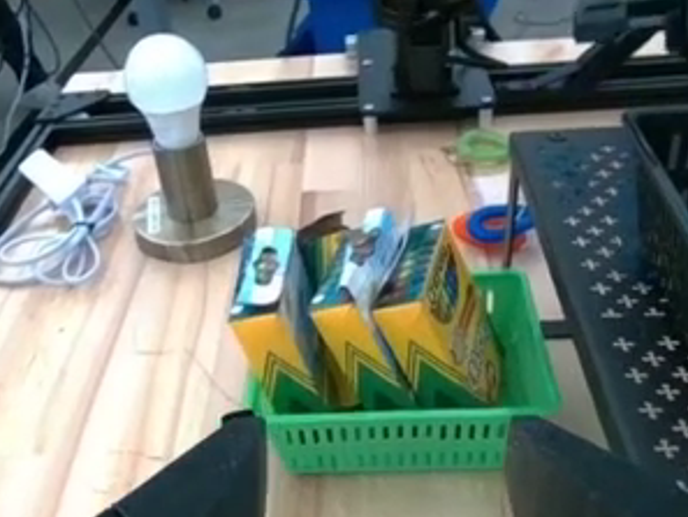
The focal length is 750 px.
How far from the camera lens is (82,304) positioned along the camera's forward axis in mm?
536

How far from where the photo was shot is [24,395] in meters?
0.463

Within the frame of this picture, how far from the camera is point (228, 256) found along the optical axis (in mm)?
571

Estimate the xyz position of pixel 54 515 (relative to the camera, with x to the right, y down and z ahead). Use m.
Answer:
(-0.155, 0.138, 0.386)

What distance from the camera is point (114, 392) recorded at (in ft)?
1.508

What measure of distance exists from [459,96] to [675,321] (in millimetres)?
471

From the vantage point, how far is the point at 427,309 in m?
0.361

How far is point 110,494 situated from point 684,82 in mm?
625

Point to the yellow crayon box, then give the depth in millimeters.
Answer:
(376, 304), 364 millimeters

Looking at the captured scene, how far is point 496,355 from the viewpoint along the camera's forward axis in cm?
42.5

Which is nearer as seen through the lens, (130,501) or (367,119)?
(130,501)

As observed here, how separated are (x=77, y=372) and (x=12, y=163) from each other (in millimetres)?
286

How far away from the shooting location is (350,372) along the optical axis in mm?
378

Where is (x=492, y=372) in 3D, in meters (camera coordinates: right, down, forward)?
(0.081, 0.063, 0.412)

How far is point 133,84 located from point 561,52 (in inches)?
19.31

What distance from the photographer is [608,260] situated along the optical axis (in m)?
0.311

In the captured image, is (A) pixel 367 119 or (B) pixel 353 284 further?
(A) pixel 367 119

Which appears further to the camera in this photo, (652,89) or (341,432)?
(652,89)
